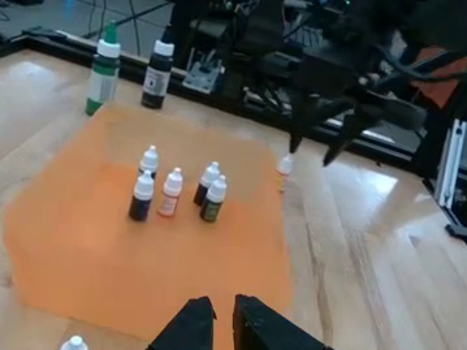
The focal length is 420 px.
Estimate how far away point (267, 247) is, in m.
0.424
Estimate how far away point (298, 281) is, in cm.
39.5
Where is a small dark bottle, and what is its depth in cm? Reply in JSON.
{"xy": [143, 189], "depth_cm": 38.3}
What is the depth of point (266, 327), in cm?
8.3
